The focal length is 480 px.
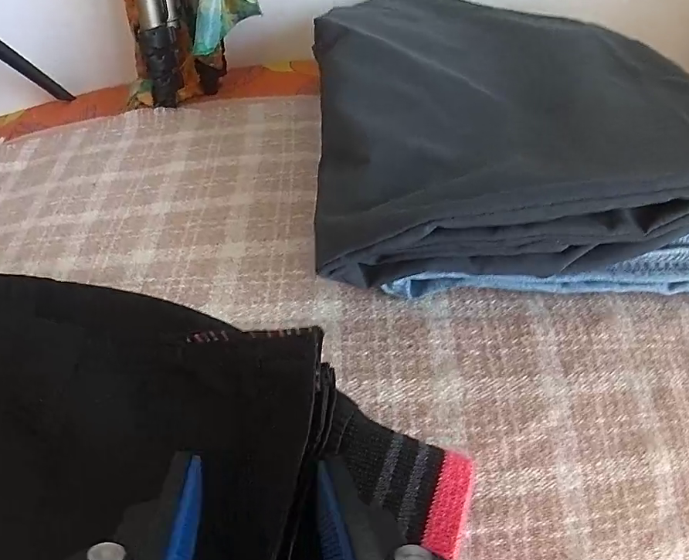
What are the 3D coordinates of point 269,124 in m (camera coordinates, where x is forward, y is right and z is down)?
(0.313, -0.048, -0.108)

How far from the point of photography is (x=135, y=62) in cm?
38.2

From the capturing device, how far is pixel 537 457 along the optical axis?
15.9 centimetres

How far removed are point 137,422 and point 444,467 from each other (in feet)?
0.299

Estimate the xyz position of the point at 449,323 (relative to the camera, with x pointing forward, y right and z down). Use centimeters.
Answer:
(19.9, 4.5, 1.7)

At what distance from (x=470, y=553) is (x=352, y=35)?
236mm

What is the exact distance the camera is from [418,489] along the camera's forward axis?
0.343ft

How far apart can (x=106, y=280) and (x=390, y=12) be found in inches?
9.39

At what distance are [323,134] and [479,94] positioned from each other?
83 millimetres

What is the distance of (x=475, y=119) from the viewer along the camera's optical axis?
0.681ft

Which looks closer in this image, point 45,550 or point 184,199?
point 45,550

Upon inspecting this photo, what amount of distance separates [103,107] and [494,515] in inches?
16.45

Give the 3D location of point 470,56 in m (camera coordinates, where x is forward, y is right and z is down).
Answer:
(0.249, 0.078, -0.130)

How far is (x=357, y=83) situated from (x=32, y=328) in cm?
18.0

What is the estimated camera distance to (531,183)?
16.4 centimetres

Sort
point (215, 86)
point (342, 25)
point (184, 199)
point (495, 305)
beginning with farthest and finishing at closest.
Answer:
point (215, 86)
point (184, 199)
point (342, 25)
point (495, 305)

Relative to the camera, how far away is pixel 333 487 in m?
0.096

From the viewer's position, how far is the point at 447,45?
25.4cm

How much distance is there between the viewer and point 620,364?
186 millimetres

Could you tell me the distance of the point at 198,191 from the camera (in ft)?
0.865

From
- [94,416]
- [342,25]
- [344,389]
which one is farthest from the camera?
[342,25]

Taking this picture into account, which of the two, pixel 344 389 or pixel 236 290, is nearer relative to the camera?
pixel 344 389

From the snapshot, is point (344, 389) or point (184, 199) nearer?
point (344, 389)
